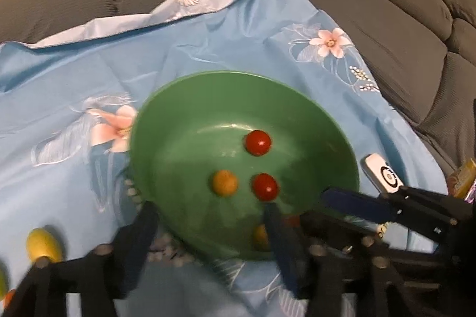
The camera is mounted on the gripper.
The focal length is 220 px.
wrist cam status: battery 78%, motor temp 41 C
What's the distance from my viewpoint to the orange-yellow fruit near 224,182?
8.7 inches
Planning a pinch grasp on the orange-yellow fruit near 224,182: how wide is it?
1.1 inches
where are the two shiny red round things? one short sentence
They are inside the bowl.
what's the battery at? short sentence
The battery is at 78%.
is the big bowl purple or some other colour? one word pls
Green
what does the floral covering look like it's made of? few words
Thin, smooth fabric
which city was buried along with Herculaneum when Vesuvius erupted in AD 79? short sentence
Pompeii was buried in that eruption.
